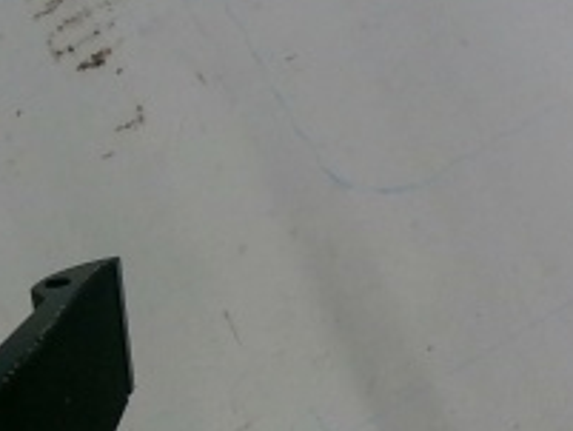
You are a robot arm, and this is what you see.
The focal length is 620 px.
[request] At what distance from the camera does point column 58, row 47 appear in centimetres?
[reply] 27.9
[request] how far away is point column 391, row 84 from the camera in this shot
Answer in centimetres.
[reply] 26.7
[request] How far away from the viewer does point column 343, row 107 sit in centimetres?
[reply] 26.6
[request] Estimate the distance between the camera and point column 49, row 249. Answer in centimetres.
[reply] 25.9
[request] depth from camera for point column 112, row 215
Answer in centimetres.
[reply] 26.1
